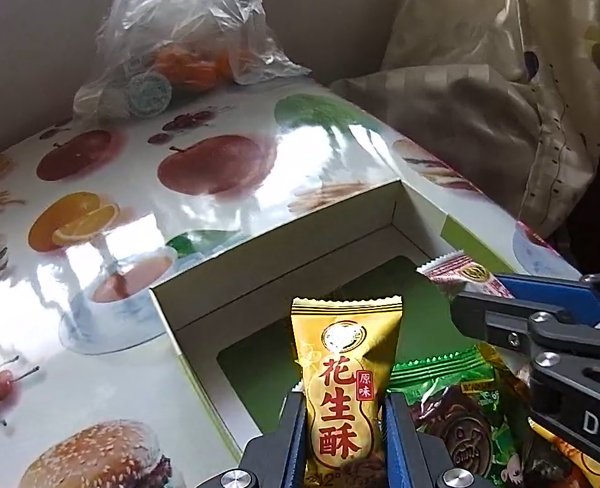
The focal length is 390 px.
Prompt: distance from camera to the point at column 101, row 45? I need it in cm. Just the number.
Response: 31.6

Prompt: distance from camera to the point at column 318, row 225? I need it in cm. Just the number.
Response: 20.0

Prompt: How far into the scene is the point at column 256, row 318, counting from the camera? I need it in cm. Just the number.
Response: 18.8

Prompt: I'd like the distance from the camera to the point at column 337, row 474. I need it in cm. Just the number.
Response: 9.4

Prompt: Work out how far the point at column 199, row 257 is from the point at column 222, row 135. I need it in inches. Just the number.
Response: 5.7

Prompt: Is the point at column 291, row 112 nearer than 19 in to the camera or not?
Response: Yes

